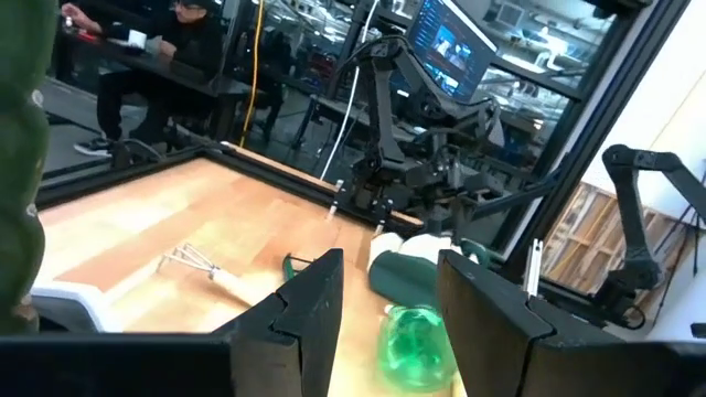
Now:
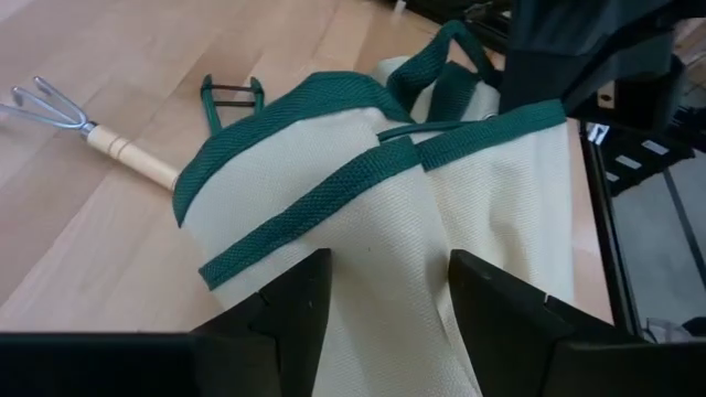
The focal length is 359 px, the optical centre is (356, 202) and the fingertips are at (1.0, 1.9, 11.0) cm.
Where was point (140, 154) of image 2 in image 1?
[245, 286]
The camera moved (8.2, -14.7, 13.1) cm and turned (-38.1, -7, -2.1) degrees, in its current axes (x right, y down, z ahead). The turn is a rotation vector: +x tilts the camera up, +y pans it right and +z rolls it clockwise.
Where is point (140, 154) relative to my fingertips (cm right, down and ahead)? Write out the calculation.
Match in image 1: (245, 286)
Lens distortion: small
Corrected for the turn = (245, 286) rotated by (38.1, 7, 2.1) degrees = (288, 32)
Shift in x = 288 − 140 = 148 px
Pixels from centre = 288 − 356 = -68 px
Depth = (focal length × move right − pixels from centre × move ahead) ÷ shift = (359 × 8.2 − (-68) × 13.1) ÷ 148 = (2943.8 − (-890.8)) ÷ 148 = 3834.6 ÷ 148 = 25.9 cm
Right of the camera = (x − centre x) × depth ÷ focal length = (140 − 356) × 25.9 ÷ 359 = -15.6 cm
Down from the camera = (y − centre y) × depth ÷ focal length = (154 − 202) × 25.9 ÷ 359 = -3.5 cm
From the fingertips = (right, down, depth) − fingertips = (-15.6, -3.5, 25.9) − (1.0, 1.9, 11.0) = (-16.6, -5.4, 14.9) cm
Between the fingers? no
